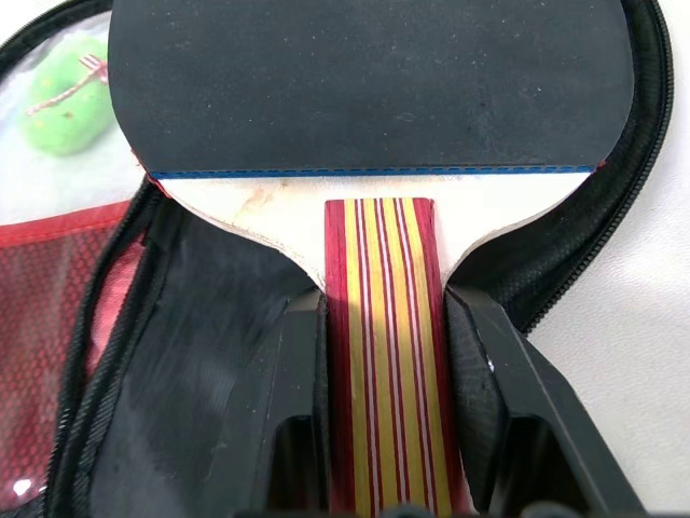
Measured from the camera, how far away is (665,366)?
0.116 metres

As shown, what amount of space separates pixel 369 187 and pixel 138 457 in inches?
4.05

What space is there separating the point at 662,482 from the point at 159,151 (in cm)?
15.4

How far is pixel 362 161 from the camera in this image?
10.9 centimetres

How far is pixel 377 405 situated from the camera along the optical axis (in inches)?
2.96

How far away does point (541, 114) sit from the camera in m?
0.111

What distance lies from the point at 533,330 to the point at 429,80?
77 mm

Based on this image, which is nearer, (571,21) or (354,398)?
(354,398)

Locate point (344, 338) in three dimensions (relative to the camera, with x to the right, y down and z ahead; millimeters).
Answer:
(1, 15, 80)

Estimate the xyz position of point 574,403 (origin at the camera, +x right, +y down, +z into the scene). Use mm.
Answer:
(34, 21, 62)

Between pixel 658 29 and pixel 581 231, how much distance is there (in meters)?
0.084

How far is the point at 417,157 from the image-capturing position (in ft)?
0.354

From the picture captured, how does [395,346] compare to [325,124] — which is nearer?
[395,346]

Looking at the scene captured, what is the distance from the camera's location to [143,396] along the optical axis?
132 mm

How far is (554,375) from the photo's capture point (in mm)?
65

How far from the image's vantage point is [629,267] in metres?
0.126

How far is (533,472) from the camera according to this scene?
60 mm

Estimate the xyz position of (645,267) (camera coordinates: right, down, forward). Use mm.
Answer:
(91, 3, 125)

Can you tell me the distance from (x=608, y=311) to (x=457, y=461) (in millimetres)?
77

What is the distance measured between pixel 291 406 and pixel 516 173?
0.261 feet
